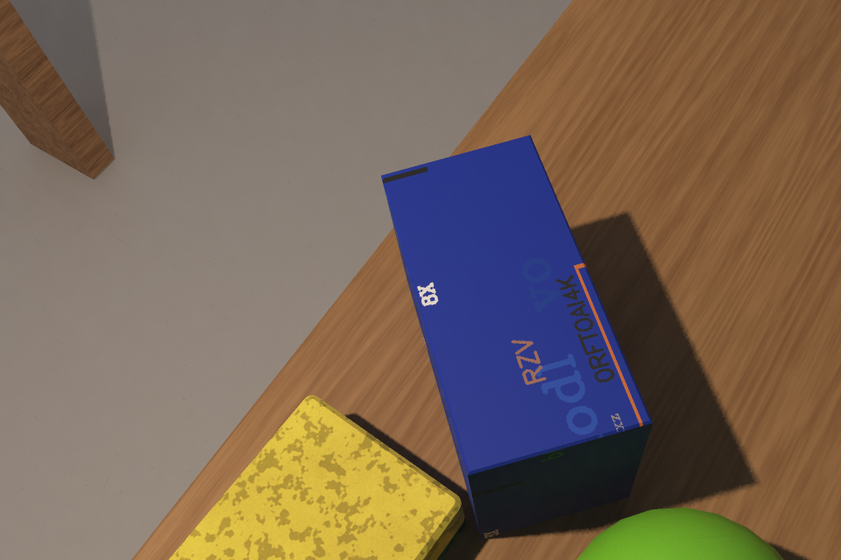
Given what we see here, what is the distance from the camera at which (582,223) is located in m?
0.39

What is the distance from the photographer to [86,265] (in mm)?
1516

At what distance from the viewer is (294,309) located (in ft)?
4.66

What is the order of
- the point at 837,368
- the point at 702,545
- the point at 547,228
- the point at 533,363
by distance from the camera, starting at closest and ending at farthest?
the point at 702,545 → the point at 533,363 → the point at 547,228 → the point at 837,368

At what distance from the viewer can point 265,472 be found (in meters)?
0.32

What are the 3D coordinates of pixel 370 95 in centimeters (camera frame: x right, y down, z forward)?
(-9.7, -35.6, 164.7)

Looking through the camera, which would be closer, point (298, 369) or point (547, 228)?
point (547, 228)

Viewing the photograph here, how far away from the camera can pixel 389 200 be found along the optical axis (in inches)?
12.29

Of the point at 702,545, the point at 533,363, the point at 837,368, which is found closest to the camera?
the point at 702,545

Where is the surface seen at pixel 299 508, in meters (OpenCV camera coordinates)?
(-0.044, 0.083, 0.308)

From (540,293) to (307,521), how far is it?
0.12m

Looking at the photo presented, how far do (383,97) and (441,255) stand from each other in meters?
1.39

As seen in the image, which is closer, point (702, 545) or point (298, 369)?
point (702, 545)

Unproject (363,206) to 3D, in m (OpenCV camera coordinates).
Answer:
(-0.100, -0.131, 1.513)

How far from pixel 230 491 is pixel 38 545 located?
3.652ft

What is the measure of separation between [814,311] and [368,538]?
0.20m

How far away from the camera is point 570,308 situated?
281mm

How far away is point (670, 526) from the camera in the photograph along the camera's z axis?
257mm

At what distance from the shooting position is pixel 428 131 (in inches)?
62.35

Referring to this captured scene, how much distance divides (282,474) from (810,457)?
0.20m

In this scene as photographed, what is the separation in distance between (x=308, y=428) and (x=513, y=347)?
9.4 cm

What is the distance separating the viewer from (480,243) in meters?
0.30
